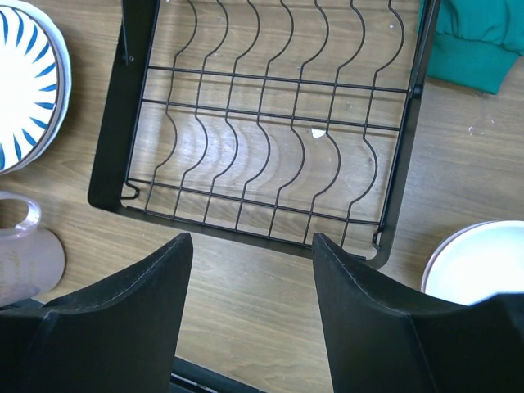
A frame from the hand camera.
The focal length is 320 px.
[request] If the blue-striped plate at (28, 65) were knocked straight sideways toward the closer of the photo's left and right edges, which edge would it head for, right or left?
[reply] left
[request] If this picture were projected onto a translucent screen, which side would the blue-striped plate at (28, 65) be on for someone watching from behind it: left or right?
[reply] right
[request] Where should a robot be, right or left of the mug at (31, 251), to push it away from the side edge of the picture it's nearest?
[reply] left
